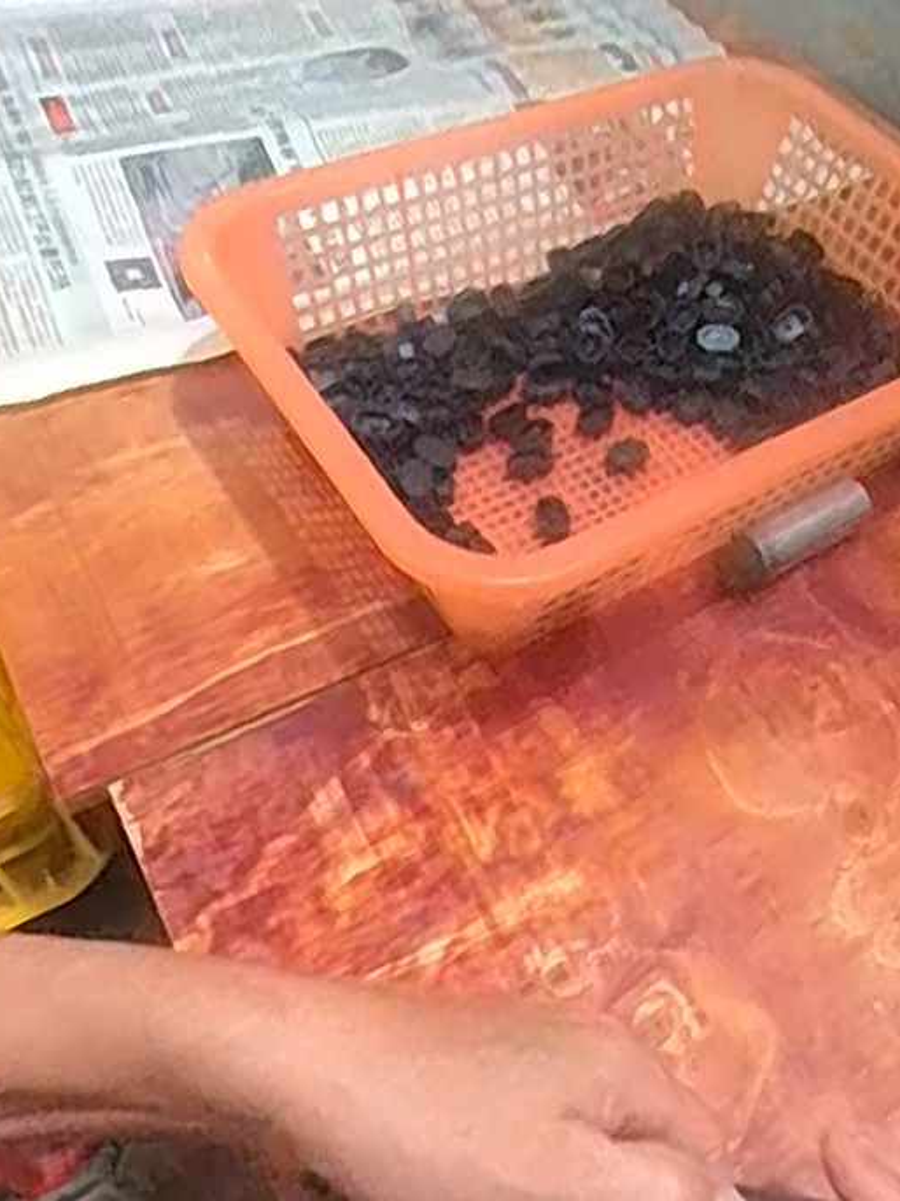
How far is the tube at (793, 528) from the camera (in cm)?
50.6
